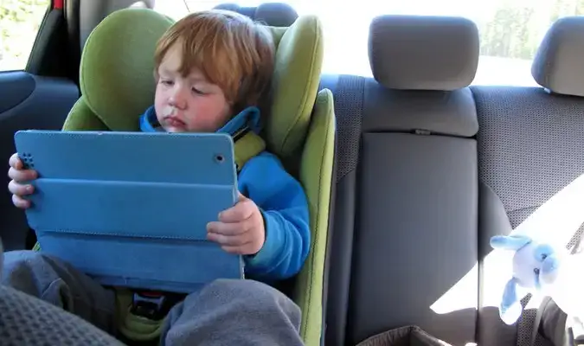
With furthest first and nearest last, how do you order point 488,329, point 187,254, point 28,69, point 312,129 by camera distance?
point 28,69
point 488,329
point 312,129
point 187,254

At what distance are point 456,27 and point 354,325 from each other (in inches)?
29.1

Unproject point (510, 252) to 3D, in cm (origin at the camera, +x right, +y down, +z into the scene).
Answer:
(50, 18, 155)

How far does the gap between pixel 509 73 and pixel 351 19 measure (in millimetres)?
490

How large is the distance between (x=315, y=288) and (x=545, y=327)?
0.67 meters

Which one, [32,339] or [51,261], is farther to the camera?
[51,261]

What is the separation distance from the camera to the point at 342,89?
171 cm

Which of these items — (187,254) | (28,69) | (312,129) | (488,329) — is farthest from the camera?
(28,69)

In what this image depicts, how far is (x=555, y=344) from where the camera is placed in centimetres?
153

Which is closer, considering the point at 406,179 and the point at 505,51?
the point at 406,179

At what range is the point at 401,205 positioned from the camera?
64.1 inches

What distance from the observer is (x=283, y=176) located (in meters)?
1.27

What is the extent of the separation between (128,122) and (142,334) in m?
0.52

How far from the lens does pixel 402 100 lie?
1.67 metres

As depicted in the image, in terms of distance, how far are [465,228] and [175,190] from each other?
0.84 m

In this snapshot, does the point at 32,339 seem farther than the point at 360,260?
No

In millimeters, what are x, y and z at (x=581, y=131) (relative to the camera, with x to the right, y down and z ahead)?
(695, -99, 1634)

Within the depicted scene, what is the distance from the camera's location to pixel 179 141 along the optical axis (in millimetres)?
956

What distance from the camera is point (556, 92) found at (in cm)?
165

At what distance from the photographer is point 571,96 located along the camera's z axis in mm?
1659

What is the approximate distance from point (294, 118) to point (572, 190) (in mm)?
738

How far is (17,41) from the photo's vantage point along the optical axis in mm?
1889

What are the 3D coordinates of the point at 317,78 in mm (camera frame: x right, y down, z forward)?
(47, -178, 1283)
